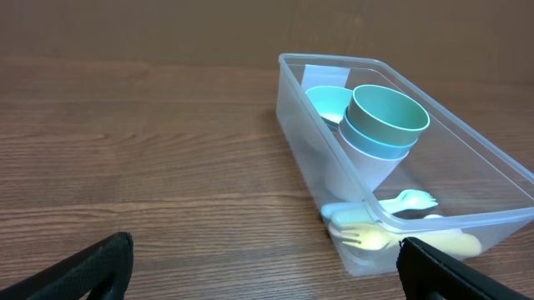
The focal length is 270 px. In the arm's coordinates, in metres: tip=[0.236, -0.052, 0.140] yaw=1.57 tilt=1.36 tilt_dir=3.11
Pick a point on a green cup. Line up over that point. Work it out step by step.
Green cup: at (401, 120)
Going straight down, the gripper lands: below the picture
Offset right in the picture ≈ 0.153 m
Offset up in the picture ≈ 0.194 m
Picture right, in the arm's axes = (cos(yaw), sin(yaw)) = (cos(1.57), sin(1.57)) = (0.001, 1.000)
Picture up, in the arm's axes = (-sin(yaw), cos(yaw)) = (-1.000, 0.001)
Move = offset right × picture right + offset up × picture up = 0.153 × (0.001, 1.000) + 0.194 × (-1.000, 0.001) = (-0.194, 0.153) m
New position = tip + move = (0.236, -0.052) + (-0.194, 0.153) = (0.042, 0.101) m
Length of the move = √((-0.194)² + 0.153²) = 0.247 m
Lined up before the move (within 0.02 m)? 0.247 ≥ 0.02, so no
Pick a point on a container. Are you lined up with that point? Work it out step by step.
Container: at (455, 166)
Going straight down, the gripper lands: below the picture
Offset right in the picture ≈ 0.242 m
Offset up in the picture ≈ 0.187 m
Picture right, in the arm's axes = (cos(yaw), sin(yaw)) = (cos(1.57), sin(1.57)) = (0.001, 1.000)
Picture up, in the arm's axes = (-sin(yaw), cos(yaw)) = (-1.000, 0.001)
Move = offset right × picture right + offset up × picture up = 0.242 × (0.001, 1.000) + 0.187 × (-1.000, 0.001) = (-0.187, 0.242) m
New position = tip + move = (0.236, -0.052) + (-0.187, 0.242) = (0.049, 0.190) m
Length of the move = √((-0.187)² + 0.242²) = 0.306 m
Lined up (within 0.02 m)? 0.306 ≥ 0.02, so no
